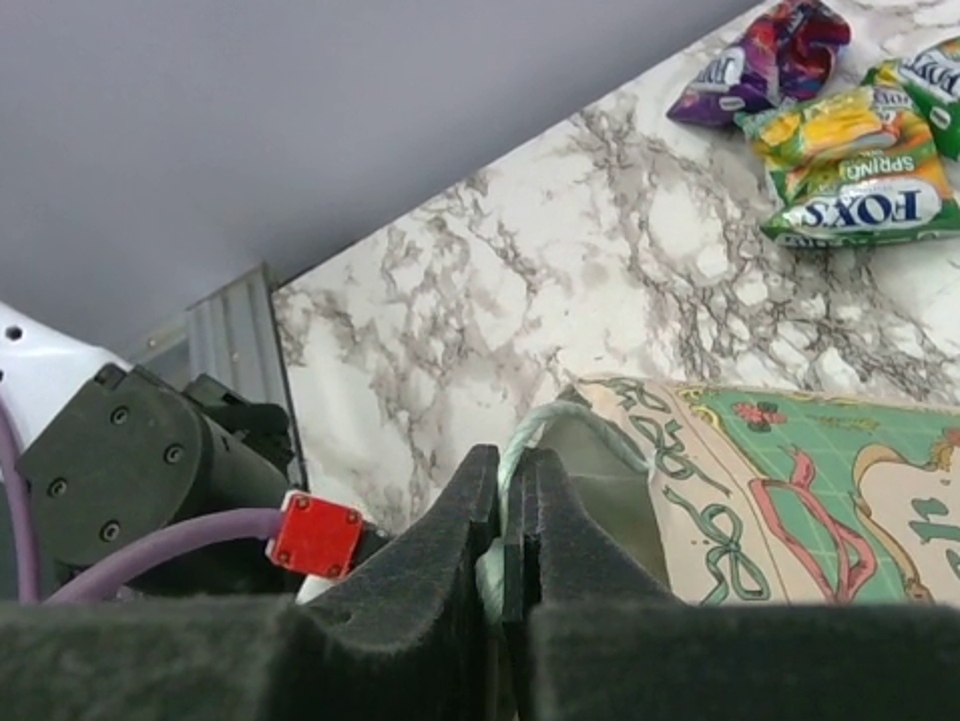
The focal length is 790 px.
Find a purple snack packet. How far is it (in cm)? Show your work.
Location: (778, 63)
Edge pixels: (712, 125), (832, 12)
Span in the image = √((832 - 712)² + (125 - 12)²) = 165 px
Physical span ≈ 11.9 cm
Depth = focal length × physical span / span in the image = 790 × 11.9 / 165 = 57.0 cm
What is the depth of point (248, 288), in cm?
78.0
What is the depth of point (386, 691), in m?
0.044
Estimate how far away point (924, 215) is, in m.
0.505
